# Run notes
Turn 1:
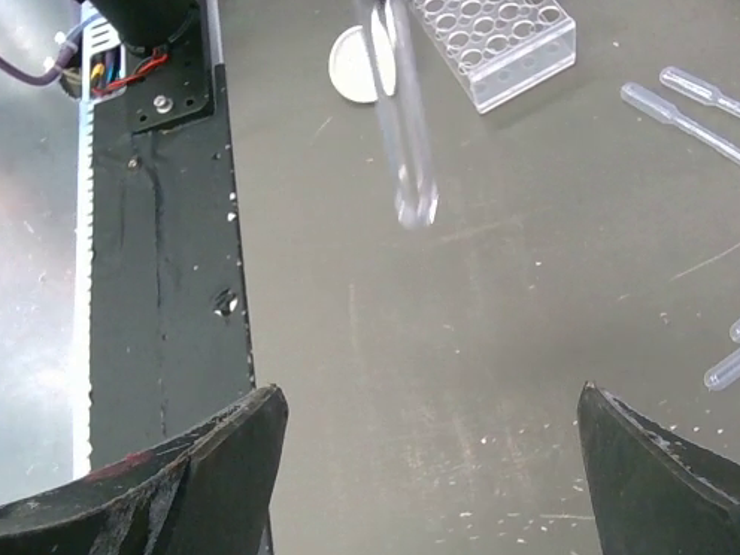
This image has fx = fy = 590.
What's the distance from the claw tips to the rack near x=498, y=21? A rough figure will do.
It measures 0.32 m.

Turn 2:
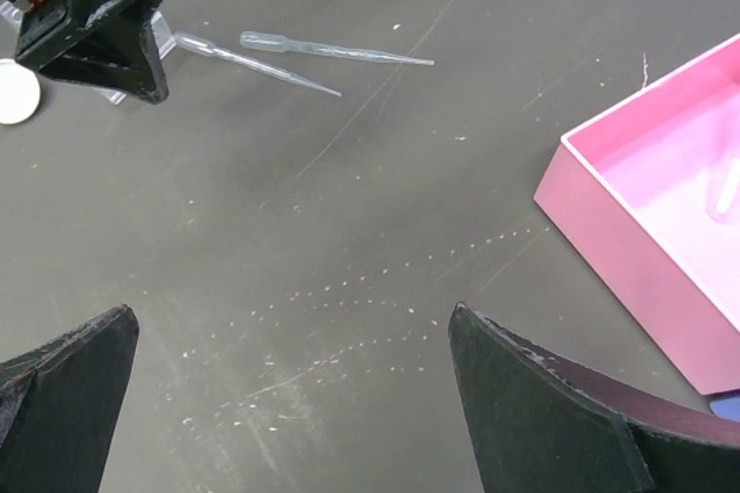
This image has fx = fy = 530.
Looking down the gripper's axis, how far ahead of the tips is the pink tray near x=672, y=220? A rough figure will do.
Looks like 0.14 m.

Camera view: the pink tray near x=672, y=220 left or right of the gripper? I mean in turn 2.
Hmm, right.

